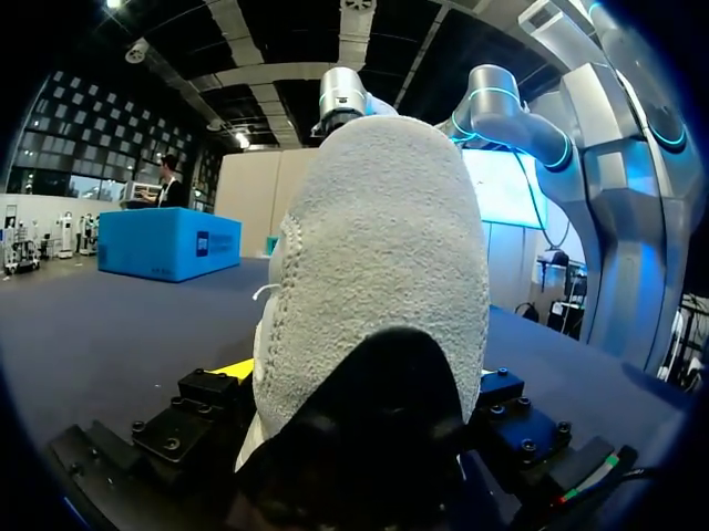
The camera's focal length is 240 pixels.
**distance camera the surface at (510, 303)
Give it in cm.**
221.5 centimetres

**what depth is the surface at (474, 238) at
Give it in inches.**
2.4 inches

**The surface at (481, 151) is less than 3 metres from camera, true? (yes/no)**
yes

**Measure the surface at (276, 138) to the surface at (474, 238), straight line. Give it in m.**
6.419 metres

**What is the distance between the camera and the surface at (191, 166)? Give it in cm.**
459.8 centimetres

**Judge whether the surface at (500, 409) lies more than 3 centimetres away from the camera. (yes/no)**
yes

